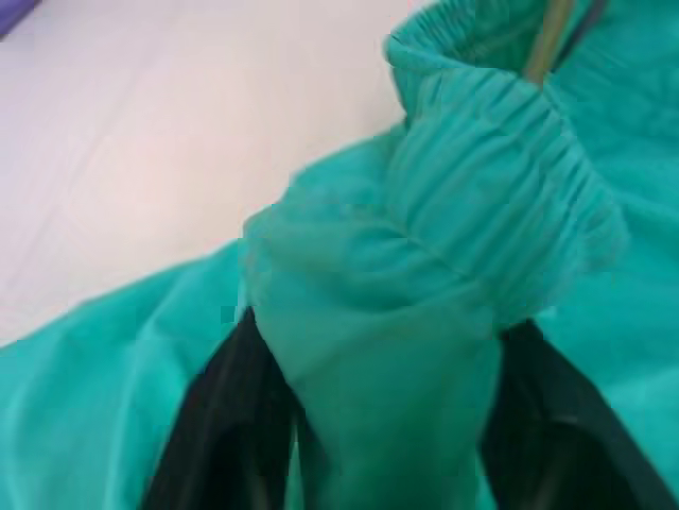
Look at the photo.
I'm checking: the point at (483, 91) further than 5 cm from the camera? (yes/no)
yes
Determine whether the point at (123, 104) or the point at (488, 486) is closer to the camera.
the point at (488, 486)
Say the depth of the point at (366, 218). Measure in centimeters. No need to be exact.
approx. 7 cm
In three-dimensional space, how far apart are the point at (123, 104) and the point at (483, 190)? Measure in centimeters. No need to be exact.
approx. 30 cm
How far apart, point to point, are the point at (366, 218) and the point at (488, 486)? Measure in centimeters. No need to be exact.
approx. 5 cm
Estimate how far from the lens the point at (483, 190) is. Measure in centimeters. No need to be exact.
approx. 6 cm
